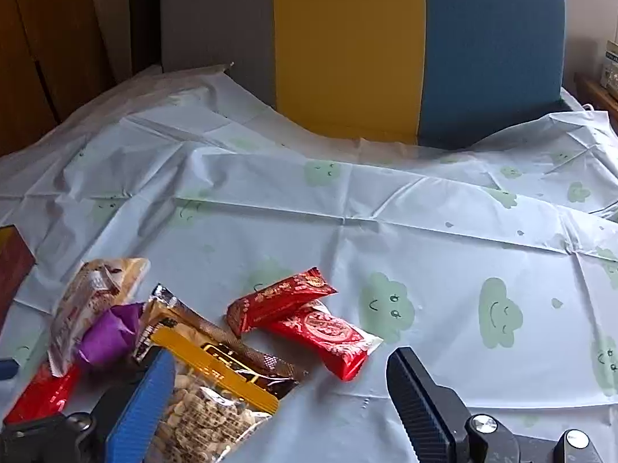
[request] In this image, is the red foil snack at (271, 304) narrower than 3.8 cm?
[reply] Yes.
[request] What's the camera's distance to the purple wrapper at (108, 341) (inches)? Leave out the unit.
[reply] 8.2
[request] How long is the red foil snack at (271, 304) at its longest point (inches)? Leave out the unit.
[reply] 3.1
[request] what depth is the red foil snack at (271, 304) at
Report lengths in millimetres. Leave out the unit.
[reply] 248
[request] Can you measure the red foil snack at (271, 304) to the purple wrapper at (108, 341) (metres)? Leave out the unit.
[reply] 0.116
